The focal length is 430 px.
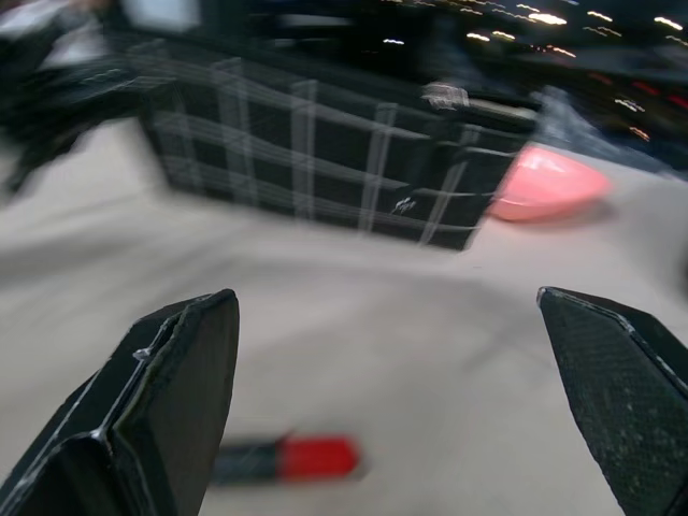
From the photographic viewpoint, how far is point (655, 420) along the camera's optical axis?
0.064m

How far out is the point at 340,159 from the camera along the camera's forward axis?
214 millimetres

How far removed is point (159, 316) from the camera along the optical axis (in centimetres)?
7.6

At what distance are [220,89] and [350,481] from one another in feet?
0.612

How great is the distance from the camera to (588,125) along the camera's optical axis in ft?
2.679

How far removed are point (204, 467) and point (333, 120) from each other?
160 millimetres

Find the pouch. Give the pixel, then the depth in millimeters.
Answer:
(312, 146), 211 millimeters

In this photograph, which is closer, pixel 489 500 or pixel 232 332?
pixel 232 332

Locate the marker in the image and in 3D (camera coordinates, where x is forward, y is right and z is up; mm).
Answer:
[290,459], at (182, -21, -87)

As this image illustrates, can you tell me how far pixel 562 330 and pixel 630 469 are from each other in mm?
29

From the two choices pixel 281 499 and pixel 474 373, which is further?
pixel 474 373

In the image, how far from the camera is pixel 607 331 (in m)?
0.075

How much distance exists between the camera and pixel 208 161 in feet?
0.755

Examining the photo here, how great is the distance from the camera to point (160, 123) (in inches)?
8.49

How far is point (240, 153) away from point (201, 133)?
0.021 m

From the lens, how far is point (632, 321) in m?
0.072

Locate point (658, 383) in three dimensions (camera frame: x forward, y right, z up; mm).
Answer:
(63, 48, -19)

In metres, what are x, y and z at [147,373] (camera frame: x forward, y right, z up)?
(0.062, -0.028, -0.017)

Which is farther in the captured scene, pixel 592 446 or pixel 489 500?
pixel 489 500
